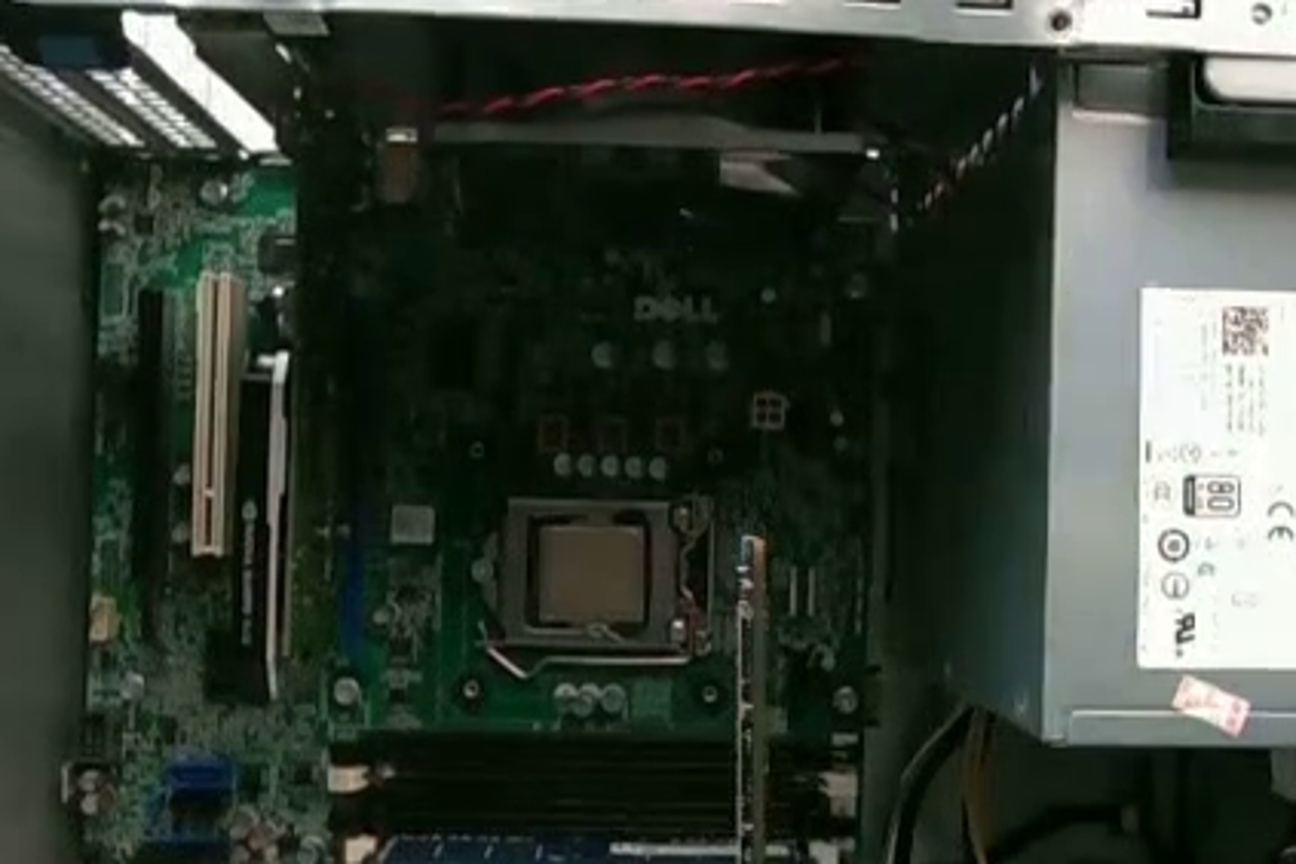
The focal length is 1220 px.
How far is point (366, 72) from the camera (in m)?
0.26
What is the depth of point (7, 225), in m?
0.33
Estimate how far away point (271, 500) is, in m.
0.31
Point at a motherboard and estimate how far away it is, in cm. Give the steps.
Position in the image: (458, 424)
Endpoints: (96, 534), (877, 554)
Size in pixels = sqrt((877 - 96)**2 + (554 - 534)**2) = 781 px
Actual size ~ 24.5 cm
Depth = focal length * actual size / size in pixels = 1220 * 24.5 / 781 = 38.3 cm
